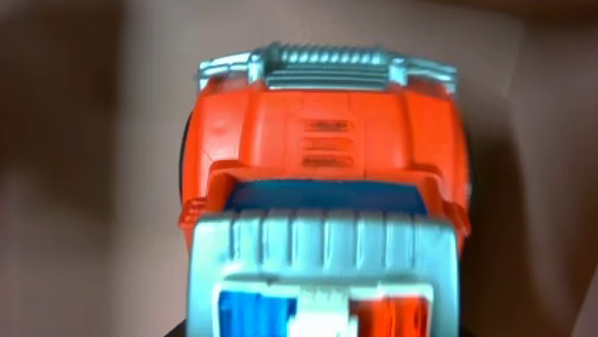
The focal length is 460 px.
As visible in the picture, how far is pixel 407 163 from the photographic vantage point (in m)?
0.08

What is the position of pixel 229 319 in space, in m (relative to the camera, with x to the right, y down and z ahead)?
(-0.010, 0.021, 0.066)

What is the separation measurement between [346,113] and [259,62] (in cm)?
2.0

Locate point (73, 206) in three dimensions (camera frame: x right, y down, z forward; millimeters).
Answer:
(-89, 15, 190)

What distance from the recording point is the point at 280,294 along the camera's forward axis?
0.208ft

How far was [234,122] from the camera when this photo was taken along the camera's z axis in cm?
8.5

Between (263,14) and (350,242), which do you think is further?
(263,14)

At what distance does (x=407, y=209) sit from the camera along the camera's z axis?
0.240 ft

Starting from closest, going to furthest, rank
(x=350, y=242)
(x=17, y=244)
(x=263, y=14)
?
(x=350, y=242)
(x=263, y=14)
(x=17, y=244)

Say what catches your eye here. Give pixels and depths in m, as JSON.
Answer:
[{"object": "car", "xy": [323, 186], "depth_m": 0.077}]

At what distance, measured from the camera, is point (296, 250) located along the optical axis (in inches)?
2.58

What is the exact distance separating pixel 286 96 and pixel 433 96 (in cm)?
2.8

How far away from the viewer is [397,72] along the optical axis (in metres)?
0.09

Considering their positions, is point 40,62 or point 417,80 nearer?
point 417,80

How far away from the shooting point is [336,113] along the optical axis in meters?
0.08

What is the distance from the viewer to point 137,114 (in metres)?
0.18

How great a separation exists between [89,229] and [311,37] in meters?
0.12

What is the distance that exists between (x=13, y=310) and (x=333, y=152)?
18.7 cm
